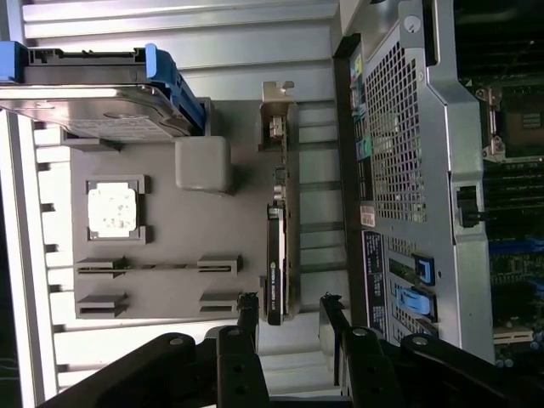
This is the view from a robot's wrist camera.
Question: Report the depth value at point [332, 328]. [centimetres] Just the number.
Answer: 11.7

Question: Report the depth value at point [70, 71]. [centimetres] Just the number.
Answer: 16.9

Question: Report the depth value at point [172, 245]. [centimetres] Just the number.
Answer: 32.0

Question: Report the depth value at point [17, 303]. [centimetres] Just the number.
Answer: 32.5

